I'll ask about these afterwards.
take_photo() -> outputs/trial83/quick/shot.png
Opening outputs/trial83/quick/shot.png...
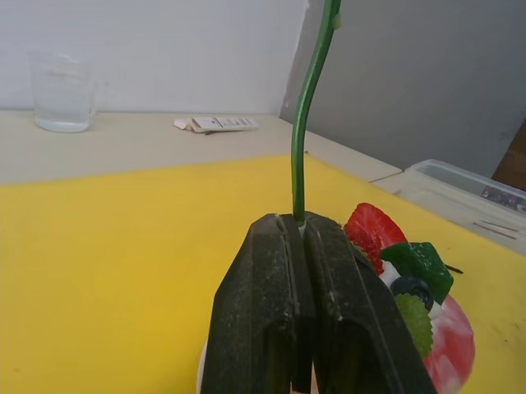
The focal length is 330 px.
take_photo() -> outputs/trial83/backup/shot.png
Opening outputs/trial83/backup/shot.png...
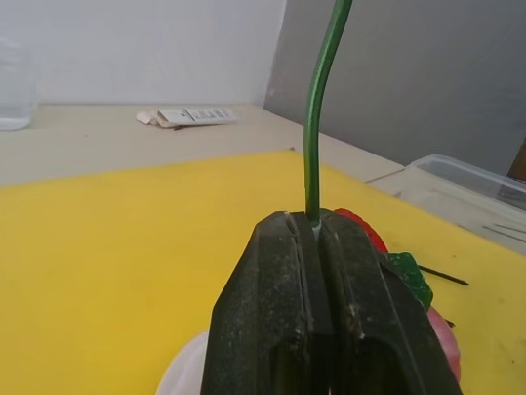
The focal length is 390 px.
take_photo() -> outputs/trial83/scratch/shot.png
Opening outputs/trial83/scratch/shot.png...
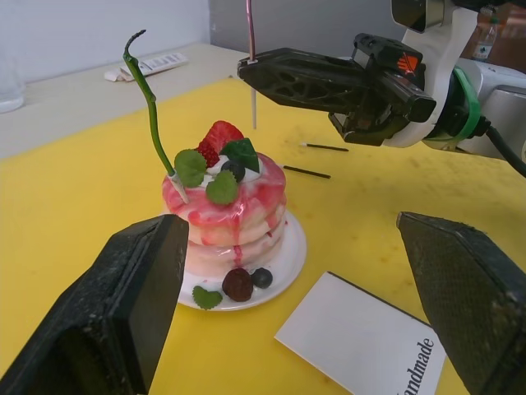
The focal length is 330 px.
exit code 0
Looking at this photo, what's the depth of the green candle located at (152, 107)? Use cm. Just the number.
15
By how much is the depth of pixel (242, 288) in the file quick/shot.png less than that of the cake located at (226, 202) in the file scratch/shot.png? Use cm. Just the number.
13
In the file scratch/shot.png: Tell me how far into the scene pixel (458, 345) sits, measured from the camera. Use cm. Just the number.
7
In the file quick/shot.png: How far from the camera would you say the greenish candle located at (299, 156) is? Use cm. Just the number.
9
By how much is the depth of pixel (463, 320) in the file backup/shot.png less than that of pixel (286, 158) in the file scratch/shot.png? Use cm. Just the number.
11
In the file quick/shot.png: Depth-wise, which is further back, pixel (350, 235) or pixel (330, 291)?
pixel (350, 235)
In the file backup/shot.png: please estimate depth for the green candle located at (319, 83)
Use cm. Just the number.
8
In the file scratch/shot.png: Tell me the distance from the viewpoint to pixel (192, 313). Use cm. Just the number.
21
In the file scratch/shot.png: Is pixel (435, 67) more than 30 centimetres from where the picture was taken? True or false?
false
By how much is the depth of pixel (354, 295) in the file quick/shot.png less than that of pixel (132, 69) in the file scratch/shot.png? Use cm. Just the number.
7
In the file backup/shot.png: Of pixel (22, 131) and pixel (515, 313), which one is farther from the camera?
pixel (22, 131)
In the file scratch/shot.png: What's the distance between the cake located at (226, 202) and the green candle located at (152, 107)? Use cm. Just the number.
7
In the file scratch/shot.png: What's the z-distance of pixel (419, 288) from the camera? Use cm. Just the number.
9
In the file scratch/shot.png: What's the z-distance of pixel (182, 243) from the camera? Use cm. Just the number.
9
